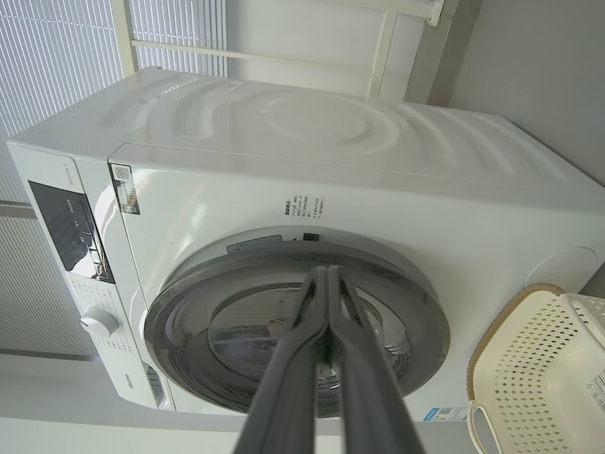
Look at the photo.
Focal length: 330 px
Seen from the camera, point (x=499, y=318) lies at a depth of 21 in.
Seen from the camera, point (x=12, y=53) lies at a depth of 46 in.
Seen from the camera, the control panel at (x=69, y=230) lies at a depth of 19 in.
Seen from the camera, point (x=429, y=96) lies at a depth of 41 in.
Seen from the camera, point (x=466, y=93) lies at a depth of 37 in.
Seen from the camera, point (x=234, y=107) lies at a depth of 22 in.
